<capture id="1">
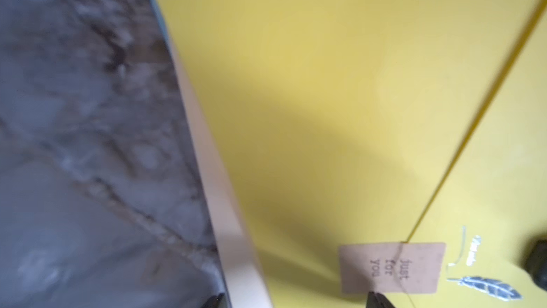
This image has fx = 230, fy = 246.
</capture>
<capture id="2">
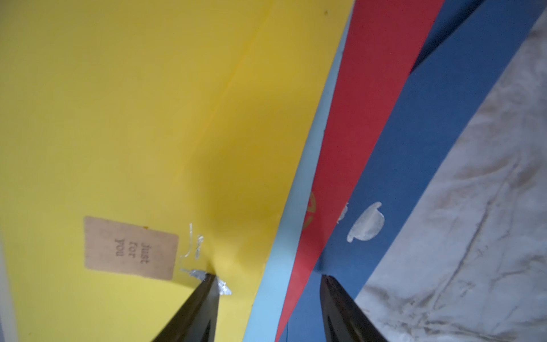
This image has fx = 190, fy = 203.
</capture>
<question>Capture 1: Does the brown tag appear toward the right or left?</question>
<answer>right</answer>
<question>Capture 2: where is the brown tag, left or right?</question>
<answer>left</answer>
